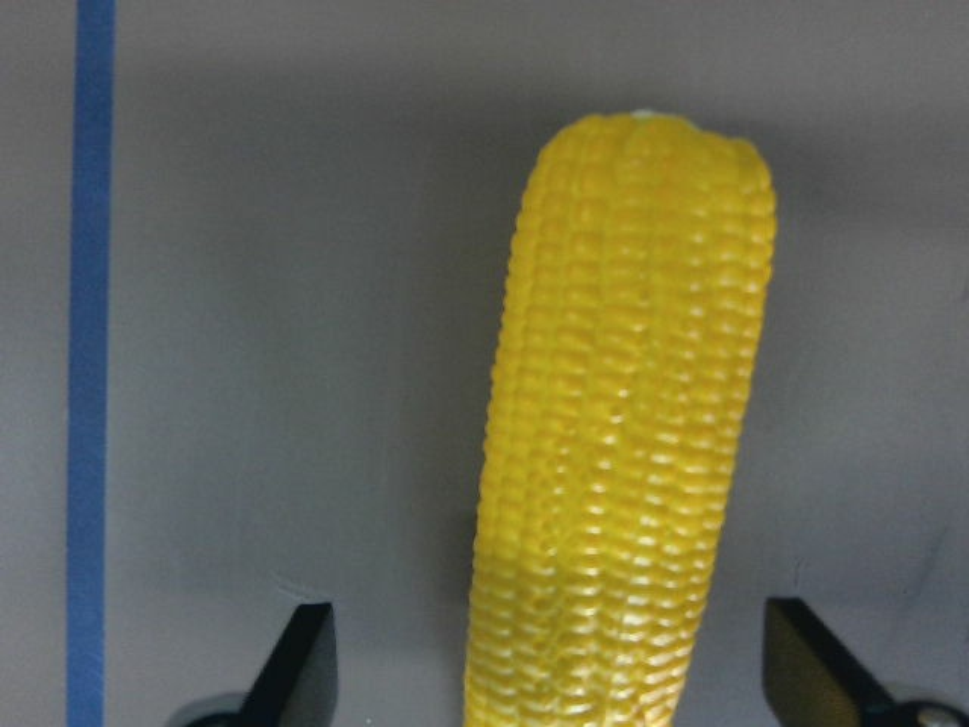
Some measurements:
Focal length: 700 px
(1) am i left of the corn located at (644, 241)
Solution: yes
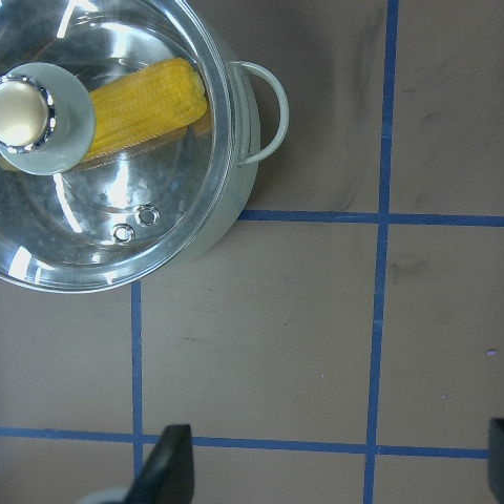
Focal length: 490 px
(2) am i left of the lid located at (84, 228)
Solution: no
